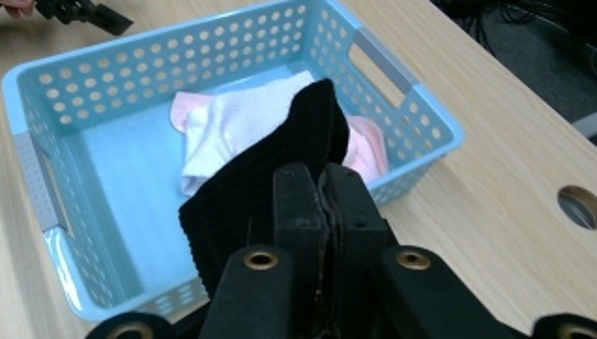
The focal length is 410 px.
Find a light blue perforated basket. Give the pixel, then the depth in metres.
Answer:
(55,87), 0.316 metres

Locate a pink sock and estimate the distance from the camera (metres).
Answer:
(365, 148), 0.382 metres

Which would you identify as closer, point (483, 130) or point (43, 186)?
point (43, 186)

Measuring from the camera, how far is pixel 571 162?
44.3 cm

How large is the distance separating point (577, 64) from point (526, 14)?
1.016 feet

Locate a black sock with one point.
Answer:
(285, 158)

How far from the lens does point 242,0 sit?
1.699 feet

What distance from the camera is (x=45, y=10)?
0.37 metres

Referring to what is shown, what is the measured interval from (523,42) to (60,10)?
5.783 ft

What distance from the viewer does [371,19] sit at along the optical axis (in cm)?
53.2

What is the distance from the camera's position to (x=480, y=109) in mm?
467

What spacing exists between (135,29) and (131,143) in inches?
6.66

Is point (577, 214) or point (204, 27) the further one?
point (577, 214)

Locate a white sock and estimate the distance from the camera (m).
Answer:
(242, 122), 0.363 m

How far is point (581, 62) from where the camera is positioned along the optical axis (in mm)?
1655

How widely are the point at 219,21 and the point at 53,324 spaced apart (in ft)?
0.90

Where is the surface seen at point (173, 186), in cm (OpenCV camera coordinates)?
(-11.0, 1.5, 34.9)

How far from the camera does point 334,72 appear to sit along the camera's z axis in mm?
422

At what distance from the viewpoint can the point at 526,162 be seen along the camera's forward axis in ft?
1.42

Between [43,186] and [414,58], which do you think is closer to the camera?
[43,186]

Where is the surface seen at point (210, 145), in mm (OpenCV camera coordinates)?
(-75, -20, 340)
